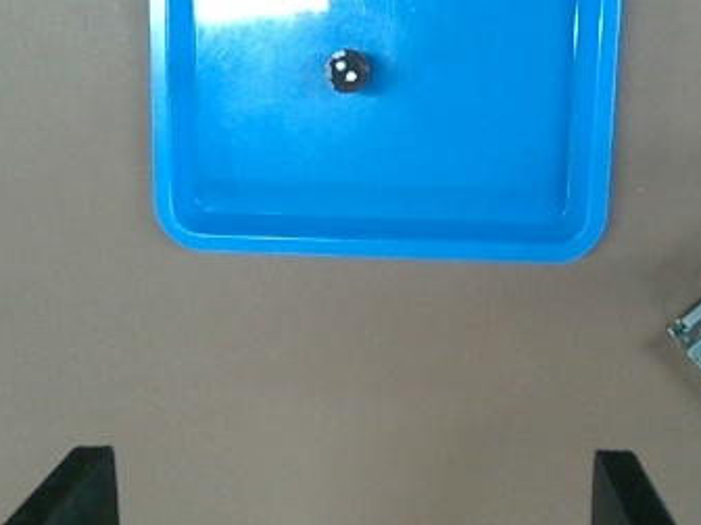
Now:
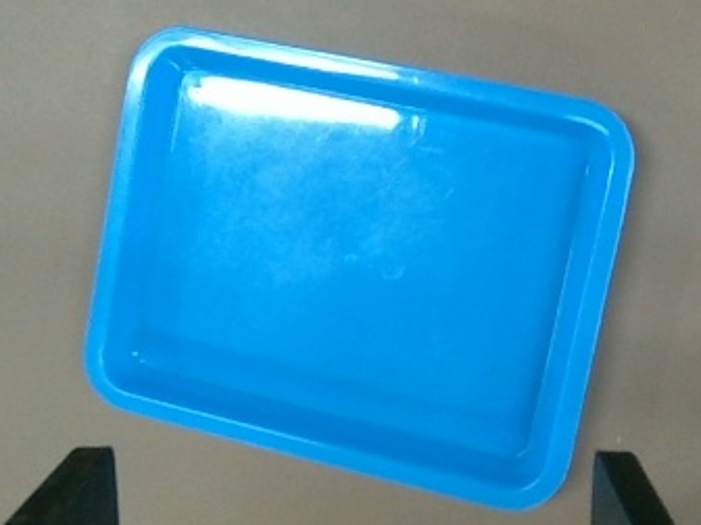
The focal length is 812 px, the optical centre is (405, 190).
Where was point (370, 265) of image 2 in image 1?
[401, 78]
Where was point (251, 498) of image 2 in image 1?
[329, 309]
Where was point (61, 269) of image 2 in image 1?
[111, 139]
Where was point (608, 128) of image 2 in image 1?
out of view
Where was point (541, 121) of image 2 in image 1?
out of view
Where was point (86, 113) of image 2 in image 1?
out of view
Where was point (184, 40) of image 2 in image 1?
out of view
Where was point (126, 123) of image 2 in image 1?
out of view
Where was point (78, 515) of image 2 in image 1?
on the gripper
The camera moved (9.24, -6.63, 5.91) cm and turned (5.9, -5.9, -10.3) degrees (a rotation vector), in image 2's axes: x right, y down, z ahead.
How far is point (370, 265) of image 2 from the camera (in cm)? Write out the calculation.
In image 1: (401, 78)
Lens distortion: small
Without the rotation = (401, 78) rotated by (-5.9, 5.9, 10.3) degrees = (497, 170)
Shift in x = 497 - 370 = 127 px
Pixels from centre = 497 - 405 = 92 px
Depth = (focal length * move right - pixels from centre * move ahead) / shift = (812 * 9.24 - 92 * 5.91) / 127 = (7502.88 - 543.72) / 127 = 6959.16 / 127 = 54.8 cm
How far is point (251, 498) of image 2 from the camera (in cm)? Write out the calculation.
In image 1: (329, 309)
Lens distortion: small
Without the rotation = (329, 309) rotated by (-5.9, 5.9, 10.3) degrees = (384, 386)
Shift in x = 384 - 251 = 133 px
Pixels from centre = 384 - 405 = -21 px
Depth = (focal length * move right - pixels from centre * move ahead) / shift = (812 * 9.24 - (-21) * 5.91) / 133 = (7502.88 - (-124.11)) / 133 = 7626.99 / 133 = 57.3 cm
